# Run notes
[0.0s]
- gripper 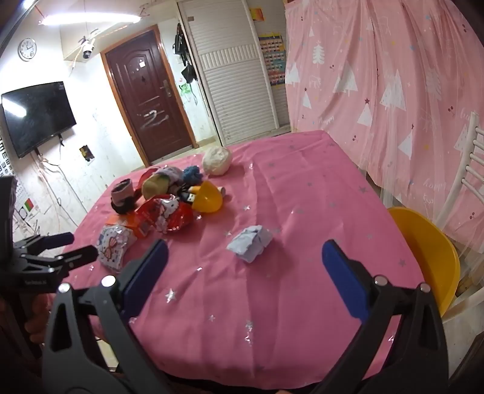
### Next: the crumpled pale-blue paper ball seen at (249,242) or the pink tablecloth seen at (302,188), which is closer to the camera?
The crumpled pale-blue paper ball.

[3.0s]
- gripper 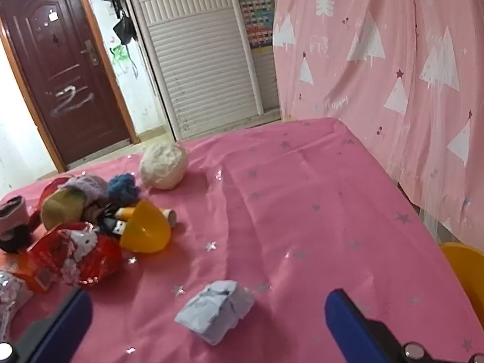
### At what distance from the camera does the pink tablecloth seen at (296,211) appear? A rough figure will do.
9 inches.

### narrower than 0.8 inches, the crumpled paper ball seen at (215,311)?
No.

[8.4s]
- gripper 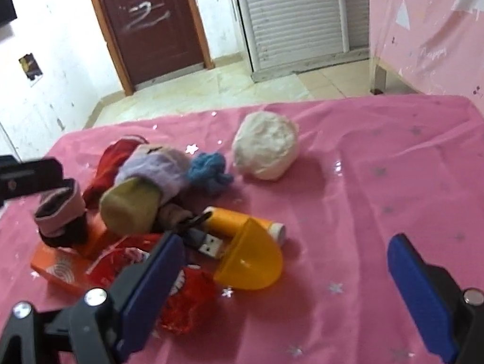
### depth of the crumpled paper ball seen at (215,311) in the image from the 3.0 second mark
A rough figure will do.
5 inches.

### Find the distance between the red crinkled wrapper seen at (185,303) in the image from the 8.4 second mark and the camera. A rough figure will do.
5 inches.

